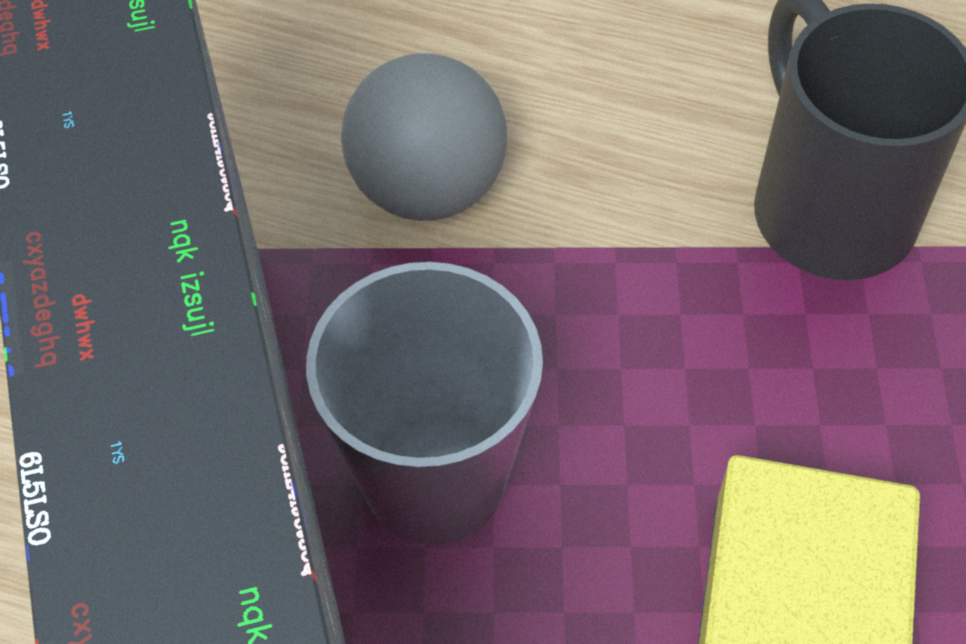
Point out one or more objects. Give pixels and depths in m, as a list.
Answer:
- mug (837, 172): 0.534 m
- cup (426, 394): 0.541 m

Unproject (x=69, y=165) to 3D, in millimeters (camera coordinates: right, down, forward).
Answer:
(-101, -38, 358)

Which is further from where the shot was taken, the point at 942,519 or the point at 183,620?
the point at 942,519

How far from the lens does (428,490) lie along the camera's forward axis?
0.472 metres

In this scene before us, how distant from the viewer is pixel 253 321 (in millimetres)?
334

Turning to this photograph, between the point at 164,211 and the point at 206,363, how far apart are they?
0.045m

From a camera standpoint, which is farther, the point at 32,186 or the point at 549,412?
the point at 549,412

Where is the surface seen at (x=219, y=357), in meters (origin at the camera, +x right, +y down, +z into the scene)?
(-0.059, 0.008, 0.329)

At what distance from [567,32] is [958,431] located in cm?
24.8

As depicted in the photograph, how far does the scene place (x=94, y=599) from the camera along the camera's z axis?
0.300 meters

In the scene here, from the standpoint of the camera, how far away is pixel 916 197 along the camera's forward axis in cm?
54.7

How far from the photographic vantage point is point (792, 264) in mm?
592

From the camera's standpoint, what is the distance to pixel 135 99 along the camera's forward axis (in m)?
0.369

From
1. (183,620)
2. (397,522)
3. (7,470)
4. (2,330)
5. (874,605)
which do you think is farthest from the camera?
(7,470)

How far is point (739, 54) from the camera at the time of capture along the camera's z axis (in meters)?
0.654

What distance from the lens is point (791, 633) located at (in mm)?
473

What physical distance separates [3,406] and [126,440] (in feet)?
0.876

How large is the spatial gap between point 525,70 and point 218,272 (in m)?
0.334
